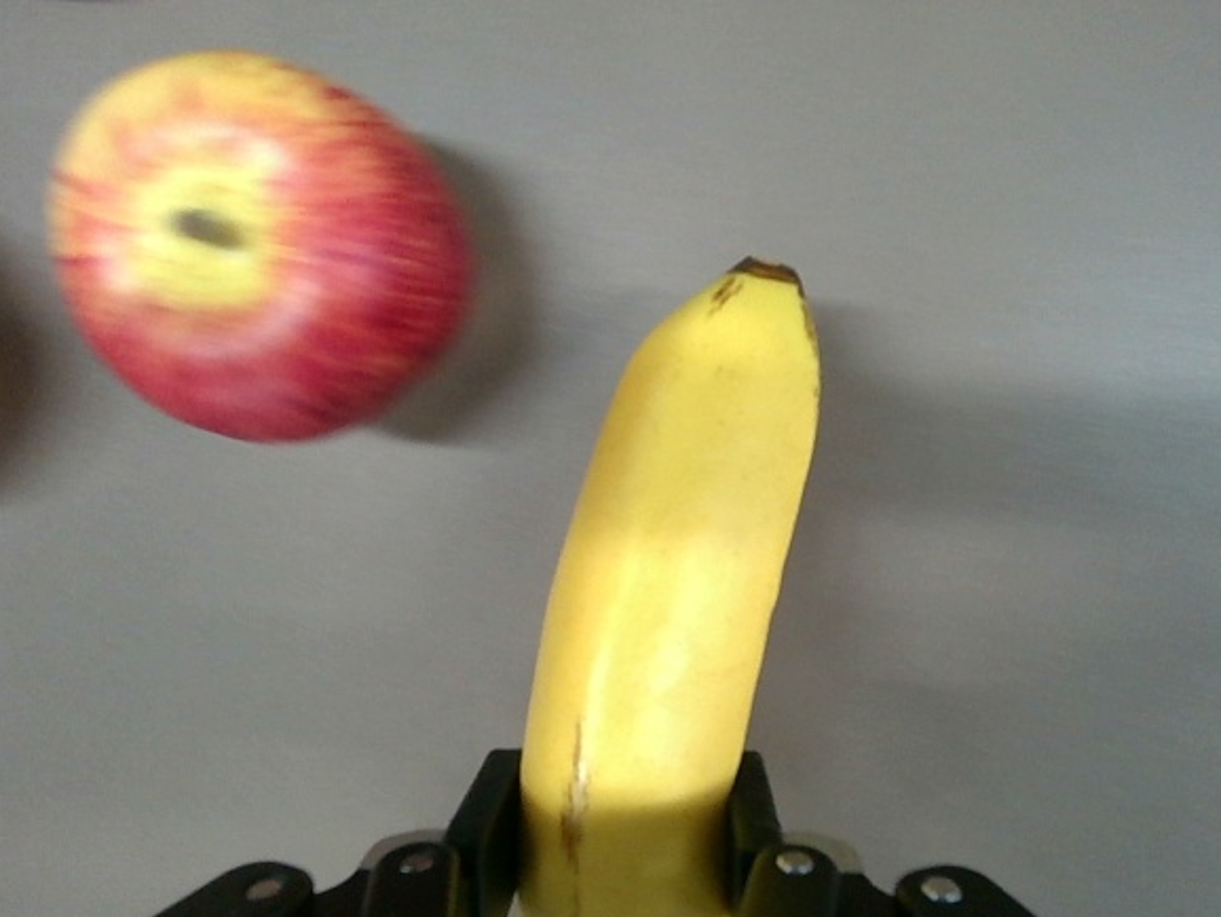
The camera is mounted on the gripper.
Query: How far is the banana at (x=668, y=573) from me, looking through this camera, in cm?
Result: The banana at (x=668, y=573) sits about 12.8 centimetres away.
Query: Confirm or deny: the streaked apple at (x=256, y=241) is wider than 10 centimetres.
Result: no
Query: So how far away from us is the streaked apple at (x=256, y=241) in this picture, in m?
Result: Its depth is about 0.143 metres.
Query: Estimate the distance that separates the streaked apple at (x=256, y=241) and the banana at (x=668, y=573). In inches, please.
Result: Close to 3.7 inches.
